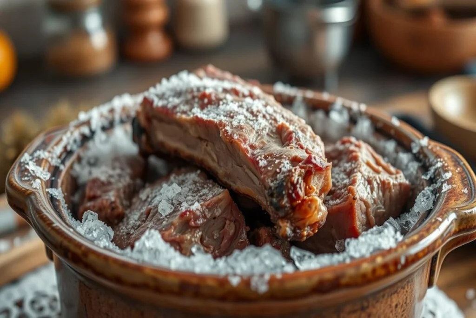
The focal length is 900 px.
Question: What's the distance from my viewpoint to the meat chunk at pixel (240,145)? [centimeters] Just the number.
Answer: 46

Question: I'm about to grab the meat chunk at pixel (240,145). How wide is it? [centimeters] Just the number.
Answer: 5

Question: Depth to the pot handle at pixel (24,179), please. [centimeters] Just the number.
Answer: 50

